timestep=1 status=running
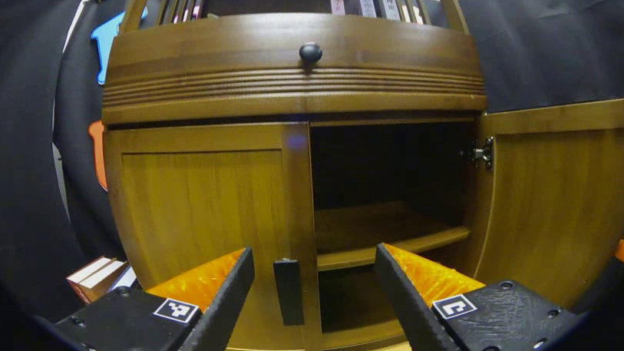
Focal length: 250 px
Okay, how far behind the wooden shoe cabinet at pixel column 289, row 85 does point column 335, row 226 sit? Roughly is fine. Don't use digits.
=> seven inches
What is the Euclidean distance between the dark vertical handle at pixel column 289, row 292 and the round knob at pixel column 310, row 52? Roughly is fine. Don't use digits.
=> thirteen inches
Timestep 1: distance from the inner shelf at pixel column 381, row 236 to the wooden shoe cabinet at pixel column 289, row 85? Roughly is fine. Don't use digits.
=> eleven inches
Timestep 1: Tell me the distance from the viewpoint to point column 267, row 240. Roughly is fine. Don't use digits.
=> eleven inches
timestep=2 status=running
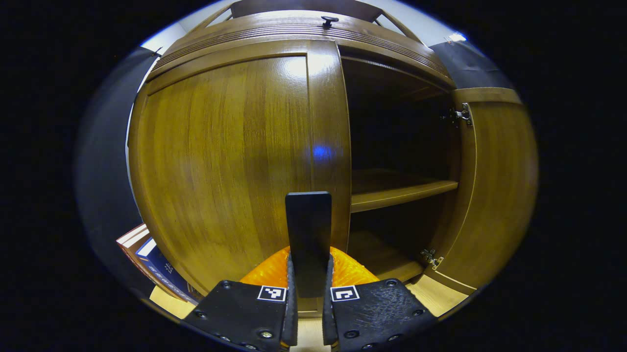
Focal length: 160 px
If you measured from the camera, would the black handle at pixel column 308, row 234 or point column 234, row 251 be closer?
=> the black handle at pixel column 308, row 234
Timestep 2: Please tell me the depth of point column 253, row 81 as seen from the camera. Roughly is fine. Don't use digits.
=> five inches
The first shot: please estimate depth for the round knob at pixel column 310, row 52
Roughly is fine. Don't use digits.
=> nine inches
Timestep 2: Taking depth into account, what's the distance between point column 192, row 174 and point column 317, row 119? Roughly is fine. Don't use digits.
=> five inches
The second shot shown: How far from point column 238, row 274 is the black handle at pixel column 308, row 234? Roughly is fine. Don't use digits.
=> six inches
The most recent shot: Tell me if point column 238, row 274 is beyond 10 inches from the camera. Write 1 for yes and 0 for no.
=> 0
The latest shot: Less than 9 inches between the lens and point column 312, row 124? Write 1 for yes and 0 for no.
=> 1
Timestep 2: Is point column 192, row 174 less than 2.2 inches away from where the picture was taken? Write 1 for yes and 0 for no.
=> 0
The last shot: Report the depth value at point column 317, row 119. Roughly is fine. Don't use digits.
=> five inches
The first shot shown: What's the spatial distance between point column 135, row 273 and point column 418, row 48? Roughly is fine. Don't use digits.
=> twenty-one inches
